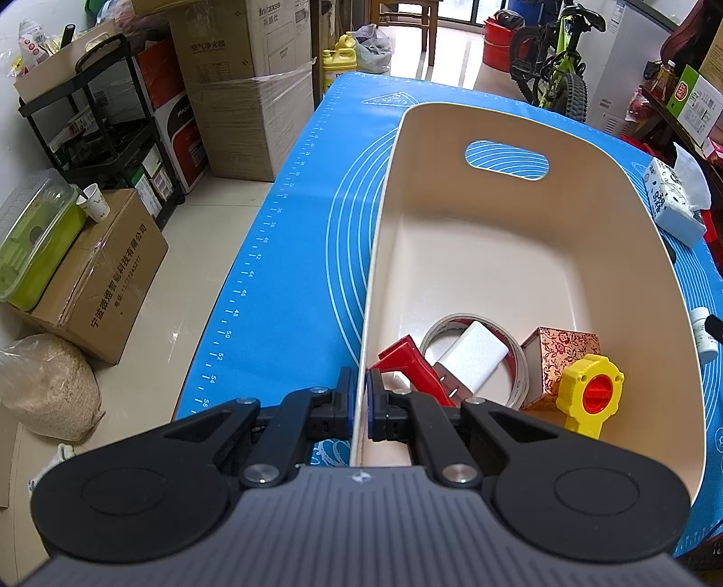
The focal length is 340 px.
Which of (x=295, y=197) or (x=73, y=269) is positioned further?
(x=73, y=269)

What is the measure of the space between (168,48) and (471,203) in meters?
0.919

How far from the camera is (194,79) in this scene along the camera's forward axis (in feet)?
2.316

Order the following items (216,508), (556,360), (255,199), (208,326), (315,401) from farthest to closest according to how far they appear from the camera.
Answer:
(255,199) → (208,326) → (556,360) → (315,401) → (216,508)

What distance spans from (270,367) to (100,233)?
2.252ft

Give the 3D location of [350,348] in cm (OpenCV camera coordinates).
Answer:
(-0.9, 4.1, 25.4)

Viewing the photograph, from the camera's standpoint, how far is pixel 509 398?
0.225 m

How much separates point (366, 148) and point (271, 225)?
0.159 metres

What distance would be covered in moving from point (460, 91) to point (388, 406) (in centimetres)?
57.1

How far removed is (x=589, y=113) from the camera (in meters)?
1.106

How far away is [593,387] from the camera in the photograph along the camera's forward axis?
0.567ft

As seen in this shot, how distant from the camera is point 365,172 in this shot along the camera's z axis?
1.185 ft

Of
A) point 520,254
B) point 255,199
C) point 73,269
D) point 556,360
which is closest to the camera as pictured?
point 556,360

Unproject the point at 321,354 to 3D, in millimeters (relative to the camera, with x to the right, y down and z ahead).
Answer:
(-31, 45, 251)

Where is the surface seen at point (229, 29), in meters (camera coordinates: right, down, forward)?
(-0.319, -0.636, 0.573)

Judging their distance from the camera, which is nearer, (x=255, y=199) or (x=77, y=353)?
(x=77, y=353)

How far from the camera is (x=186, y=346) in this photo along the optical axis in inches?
28.56

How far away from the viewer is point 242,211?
0.952m

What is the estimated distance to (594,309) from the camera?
9.79 inches

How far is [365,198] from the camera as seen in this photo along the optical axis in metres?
0.338

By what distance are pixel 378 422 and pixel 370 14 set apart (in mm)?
2066

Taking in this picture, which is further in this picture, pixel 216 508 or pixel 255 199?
pixel 255 199

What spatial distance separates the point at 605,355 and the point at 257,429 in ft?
0.873
